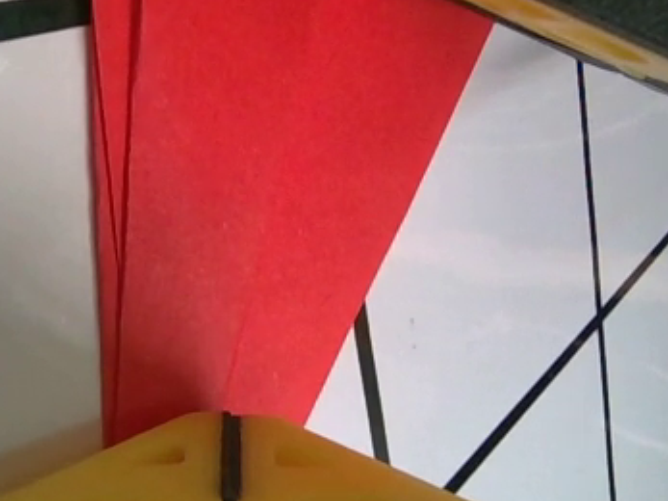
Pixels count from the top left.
### Do you think the spot at (339, 178) or the spot at (495, 446) is closer to the camera?
The spot at (339, 178)

### I want the one farther from the camera, the spot at (285, 78) or the spot at (436, 284).
The spot at (436, 284)

### depth of the spot at (422, 259)
(Unit: meters)
Approx. 0.140 meters

### Identify whichever of the spot at (216, 295) and the spot at (534, 0) lies farther from the camera.
The spot at (216, 295)

